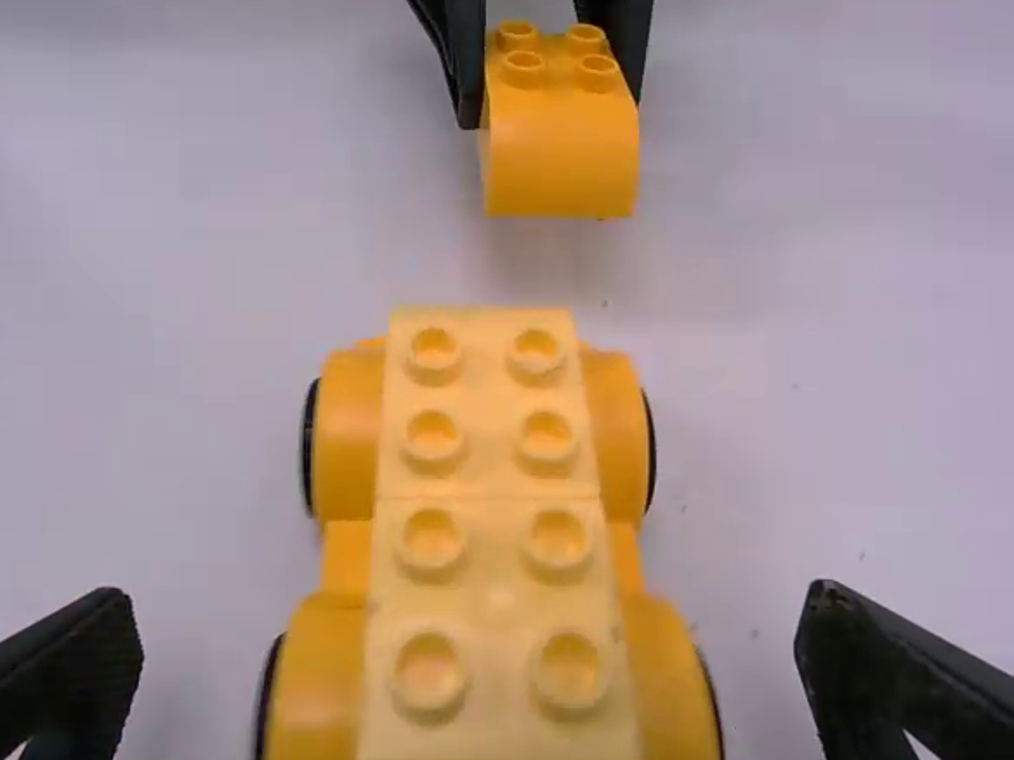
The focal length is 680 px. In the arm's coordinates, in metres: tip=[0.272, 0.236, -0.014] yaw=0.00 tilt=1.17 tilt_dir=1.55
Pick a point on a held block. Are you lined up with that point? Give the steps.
Held block: at (558, 151)
Spot straight below the gripper: (465, 623)
Offset right in the picture ≈ 0.020 m
Offset up in the picture ≈ 0.092 m
Picture right, in the arm's axes = (cos(yaw), sin(yaw)) = (cos(0.00), sin(0.00)) = (1.000, 0.000)
Picture up, in the arm's axes = (-sin(yaw), cos(yaw)) = (0.000, 1.000)
Move = offset right × picture right + offset up × picture up = 0.020 × (1.000, 0.000) + 0.092 × (0.000, 1.000) = (0.020, 0.092) m
Goal = tip + move = (0.272, 0.236) + (0.020, 0.092) = (0.292, 0.328) m
Distance to move = √(0.020² + 0.092²) = 0.094 m
Lined up (within 0.02 m)? 0.094 ≥ 0.02, so no
